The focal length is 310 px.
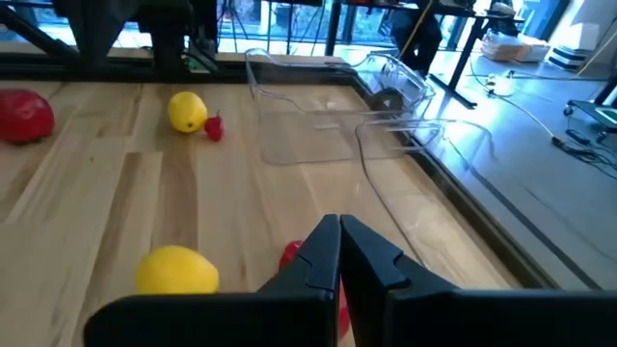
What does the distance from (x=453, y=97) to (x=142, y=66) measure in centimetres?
308.6

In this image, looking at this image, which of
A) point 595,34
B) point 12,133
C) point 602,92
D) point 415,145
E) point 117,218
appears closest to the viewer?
point 117,218

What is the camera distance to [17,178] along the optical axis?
346mm

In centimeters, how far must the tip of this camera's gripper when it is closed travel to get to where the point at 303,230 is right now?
24.1

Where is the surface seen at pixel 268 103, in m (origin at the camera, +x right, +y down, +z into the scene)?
(-0.083, -0.130, 0.571)

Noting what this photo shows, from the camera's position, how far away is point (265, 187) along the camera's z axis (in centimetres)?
39.1

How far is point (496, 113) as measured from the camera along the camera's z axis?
9.501 feet

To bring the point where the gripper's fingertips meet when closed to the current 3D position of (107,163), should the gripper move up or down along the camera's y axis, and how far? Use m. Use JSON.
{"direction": "up", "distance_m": 0.033}

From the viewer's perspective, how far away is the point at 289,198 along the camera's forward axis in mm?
383

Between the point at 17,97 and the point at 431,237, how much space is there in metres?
0.521

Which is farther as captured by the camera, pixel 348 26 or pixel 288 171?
pixel 348 26

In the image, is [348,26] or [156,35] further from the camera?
[348,26]

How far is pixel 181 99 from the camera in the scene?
1.452 ft

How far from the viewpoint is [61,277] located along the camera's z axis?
267 mm

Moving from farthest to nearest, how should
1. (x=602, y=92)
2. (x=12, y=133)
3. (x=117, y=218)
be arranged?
(x=602, y=92) → (x=12, y=133) → (x=117, y=218)

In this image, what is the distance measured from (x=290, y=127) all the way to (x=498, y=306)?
1.609 feet

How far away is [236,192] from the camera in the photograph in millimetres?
378

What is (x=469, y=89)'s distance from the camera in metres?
3.307

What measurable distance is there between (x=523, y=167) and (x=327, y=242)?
257.7 centimetres

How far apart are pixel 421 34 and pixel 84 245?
116.34 inches

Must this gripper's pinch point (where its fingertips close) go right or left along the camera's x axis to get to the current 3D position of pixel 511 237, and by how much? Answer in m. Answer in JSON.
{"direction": "right", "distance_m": 0.214}

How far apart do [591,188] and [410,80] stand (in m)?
2.270

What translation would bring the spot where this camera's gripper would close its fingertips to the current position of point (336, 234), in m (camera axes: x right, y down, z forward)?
(-0.004, -0.002, -0.022)

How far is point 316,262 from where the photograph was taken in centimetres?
7.0

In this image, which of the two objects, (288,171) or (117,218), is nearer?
(117,218)

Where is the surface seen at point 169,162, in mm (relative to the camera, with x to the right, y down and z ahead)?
(-188, -16, 404)

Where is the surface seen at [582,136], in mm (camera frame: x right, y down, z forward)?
(2378, -341, 2741)
